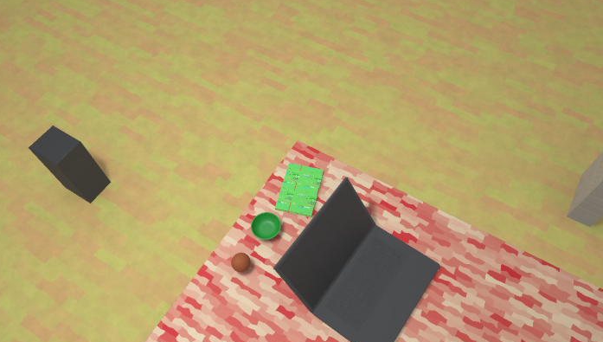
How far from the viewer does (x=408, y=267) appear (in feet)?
4.40

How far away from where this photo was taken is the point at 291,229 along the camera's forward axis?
1434mm

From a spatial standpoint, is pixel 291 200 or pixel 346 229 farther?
pixel 291 200

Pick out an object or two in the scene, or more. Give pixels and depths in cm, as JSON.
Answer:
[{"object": "bowl", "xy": [266, 225], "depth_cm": 143.8}, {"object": "ball", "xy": [240, 262], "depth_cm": 132.3}, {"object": "laptop", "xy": [356, 274], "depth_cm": 133.8}, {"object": "book", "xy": [299, 190], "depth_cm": 149.3}]

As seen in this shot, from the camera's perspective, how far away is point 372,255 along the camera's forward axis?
1364 millimetres

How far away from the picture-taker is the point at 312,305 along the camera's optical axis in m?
1.28

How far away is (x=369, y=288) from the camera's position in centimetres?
131.3

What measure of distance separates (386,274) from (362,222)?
16.1 cm

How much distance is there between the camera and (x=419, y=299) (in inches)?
50.89

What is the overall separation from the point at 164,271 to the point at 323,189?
3.775ft

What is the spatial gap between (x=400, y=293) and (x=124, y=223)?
1638 millimetres

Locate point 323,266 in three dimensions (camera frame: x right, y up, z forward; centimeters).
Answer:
(6.3, -26.5, 129.1)

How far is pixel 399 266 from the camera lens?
4.411 ft

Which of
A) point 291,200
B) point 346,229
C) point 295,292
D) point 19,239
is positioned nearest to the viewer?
point 295,292

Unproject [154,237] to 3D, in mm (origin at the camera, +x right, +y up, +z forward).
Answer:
(-748, -340, 2371)

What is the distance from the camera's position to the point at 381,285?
4.322ft

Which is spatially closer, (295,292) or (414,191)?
(295,292)

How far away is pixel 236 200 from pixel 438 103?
4.342 ft
